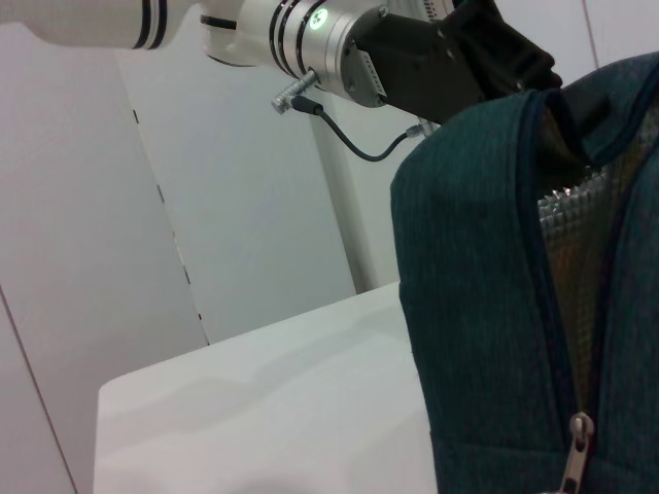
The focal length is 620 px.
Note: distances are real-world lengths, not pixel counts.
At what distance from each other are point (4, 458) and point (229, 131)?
81.1 centimetres

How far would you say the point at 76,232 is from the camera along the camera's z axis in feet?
4.231

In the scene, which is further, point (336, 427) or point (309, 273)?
point (309, 273)

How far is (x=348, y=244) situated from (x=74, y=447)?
719 millimetres

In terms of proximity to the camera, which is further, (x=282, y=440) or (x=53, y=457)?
(x=53, y=457)

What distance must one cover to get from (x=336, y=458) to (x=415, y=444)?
0.050 metres

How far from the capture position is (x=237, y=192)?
1.339 meters

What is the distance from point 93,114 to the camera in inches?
50.31

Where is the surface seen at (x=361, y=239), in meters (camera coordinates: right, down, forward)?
(0.056, -0.022, 1.375)

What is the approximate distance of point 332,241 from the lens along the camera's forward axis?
4.560 feet

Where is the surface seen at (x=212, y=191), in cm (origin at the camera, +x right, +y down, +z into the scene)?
(-26.4, -12.2, 133.1)

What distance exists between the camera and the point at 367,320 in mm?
643

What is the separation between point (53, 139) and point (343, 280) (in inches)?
26.32

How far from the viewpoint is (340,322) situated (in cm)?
65.3

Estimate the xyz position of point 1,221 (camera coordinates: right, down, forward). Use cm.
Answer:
(-66.7, -5.4, 125.5)

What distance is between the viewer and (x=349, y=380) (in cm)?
50.2

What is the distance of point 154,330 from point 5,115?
52.1 cm

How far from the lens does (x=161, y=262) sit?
1.330 meters

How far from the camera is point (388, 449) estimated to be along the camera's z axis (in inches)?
15.04

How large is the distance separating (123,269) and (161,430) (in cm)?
87.7

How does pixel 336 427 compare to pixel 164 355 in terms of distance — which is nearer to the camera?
pixel 336 427
